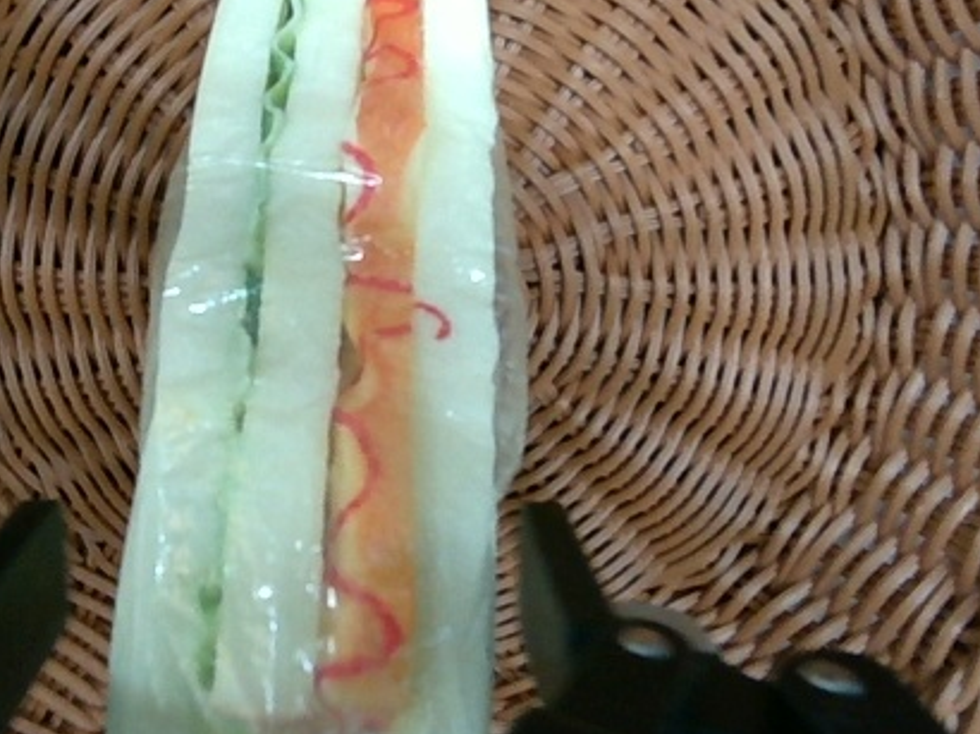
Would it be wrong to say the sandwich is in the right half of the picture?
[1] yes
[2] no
[1] yes
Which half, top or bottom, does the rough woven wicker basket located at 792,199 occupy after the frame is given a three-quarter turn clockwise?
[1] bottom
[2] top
[2] top
